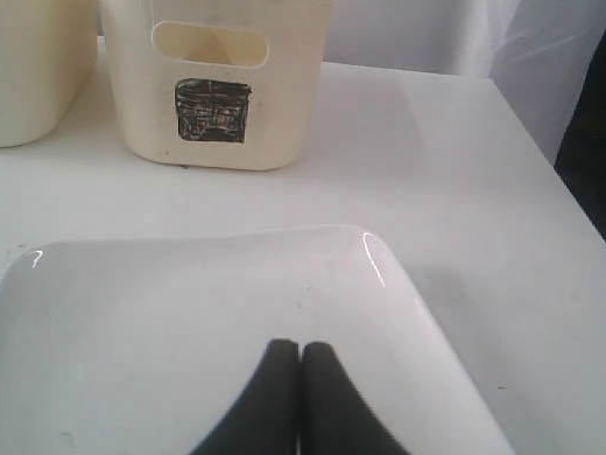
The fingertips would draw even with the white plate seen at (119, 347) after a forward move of 188 millimeters.
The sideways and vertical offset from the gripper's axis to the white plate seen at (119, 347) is 102 millimeters left and 108 millimeters down.
